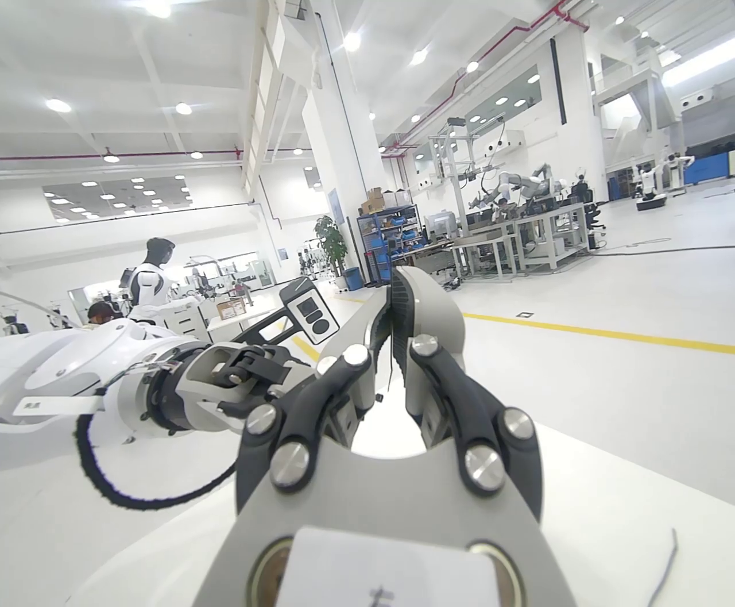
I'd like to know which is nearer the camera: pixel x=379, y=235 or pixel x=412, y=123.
Comparing pixel x=379, y=235 and pixel x=412, y=123, the smaller distance from the camera belongs to pixel x=379, y=235.

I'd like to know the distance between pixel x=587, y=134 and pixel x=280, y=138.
The distance separating pixel x=587, y=134 and pixel x=280, y=138 is roughly 6.03 meters.

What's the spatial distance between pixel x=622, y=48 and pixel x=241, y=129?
Measured in 3D, the distance from pixel x=622, y=48 to pixel x=241, y=129 is 7.49 meters.

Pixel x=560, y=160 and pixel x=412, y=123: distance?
Straight-line distance, pixel x=560, y=160 to pixel x=412, y=123: 3.33 meters.

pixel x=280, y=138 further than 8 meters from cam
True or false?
False

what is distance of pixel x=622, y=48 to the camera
The depth at pixel x=622, y=48 is 4.60 meters.

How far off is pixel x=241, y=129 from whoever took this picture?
Pixel x=241, y=129 appears at a camera distance of 5.47 meters.

